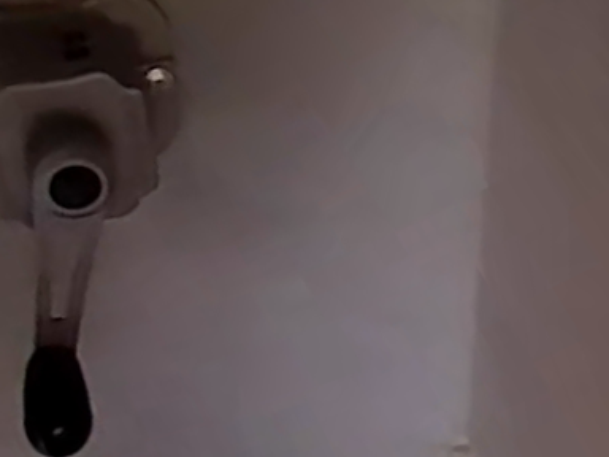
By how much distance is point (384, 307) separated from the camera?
731 millimetres

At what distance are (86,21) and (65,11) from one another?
11 millimetres

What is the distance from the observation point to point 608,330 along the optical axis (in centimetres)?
77.4

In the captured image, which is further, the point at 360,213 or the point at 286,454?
the point at 286,454

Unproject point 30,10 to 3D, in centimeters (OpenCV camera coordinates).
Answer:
(-13.1, -10.4, 52.3)

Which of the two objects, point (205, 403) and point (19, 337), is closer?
point (19, 337)

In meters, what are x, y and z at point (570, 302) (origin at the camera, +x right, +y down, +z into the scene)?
(0.186, 0.052, 0.758)

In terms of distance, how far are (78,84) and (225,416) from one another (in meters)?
0.328

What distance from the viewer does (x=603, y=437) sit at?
83.1 centimetres

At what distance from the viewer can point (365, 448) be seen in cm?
76.9

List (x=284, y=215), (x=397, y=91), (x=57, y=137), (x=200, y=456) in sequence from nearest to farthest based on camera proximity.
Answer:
(x=57, y=137), (x=397, y=91), (x=284, y=215), (x=200, y=456)

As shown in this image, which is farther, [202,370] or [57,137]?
[202,370]

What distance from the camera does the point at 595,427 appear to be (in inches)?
32.55

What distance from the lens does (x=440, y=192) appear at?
0.682 meters

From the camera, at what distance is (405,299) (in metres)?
0.731

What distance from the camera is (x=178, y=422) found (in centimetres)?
73.4

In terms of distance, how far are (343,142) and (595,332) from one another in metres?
0.262

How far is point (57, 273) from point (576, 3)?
1.017 feet

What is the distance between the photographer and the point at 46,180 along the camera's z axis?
468mm

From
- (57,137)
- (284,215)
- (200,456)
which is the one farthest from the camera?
(200,456)

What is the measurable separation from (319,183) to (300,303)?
0.098m

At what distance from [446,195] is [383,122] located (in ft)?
0.254

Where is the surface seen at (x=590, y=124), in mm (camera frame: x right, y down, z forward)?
(169, -61, 639)
